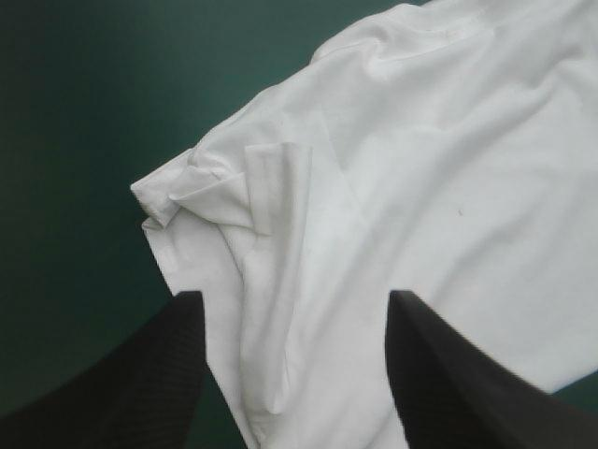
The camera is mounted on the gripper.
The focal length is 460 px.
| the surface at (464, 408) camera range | 7.1 centimetres. |
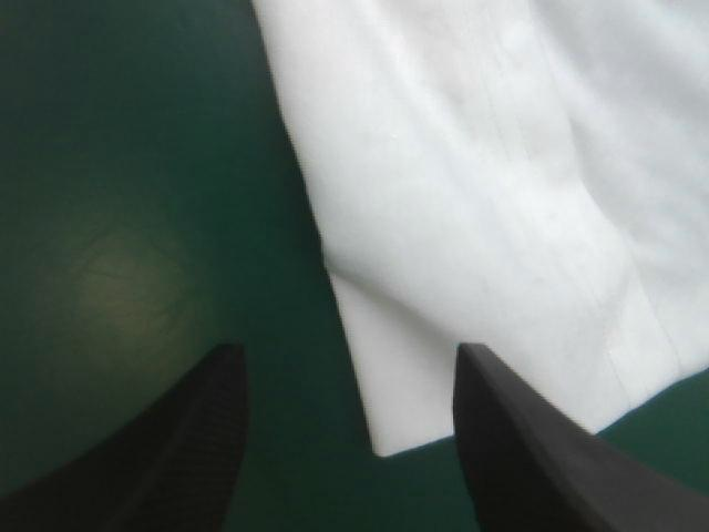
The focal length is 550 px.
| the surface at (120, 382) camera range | 17.4 centimetres. |
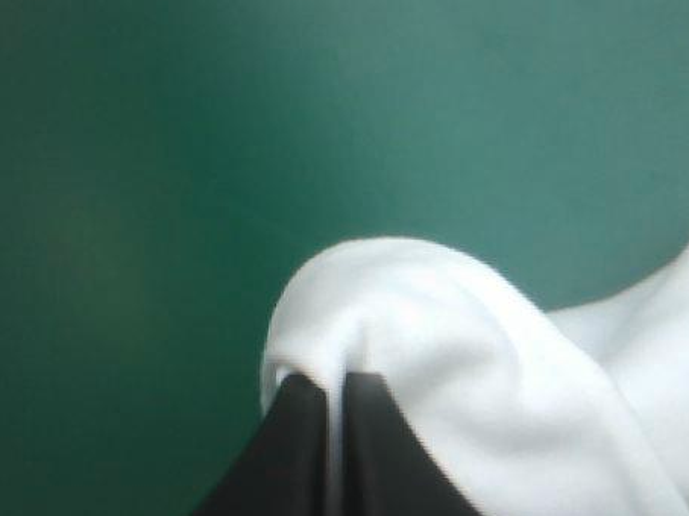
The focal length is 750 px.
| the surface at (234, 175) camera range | 38.1 centimetres. |
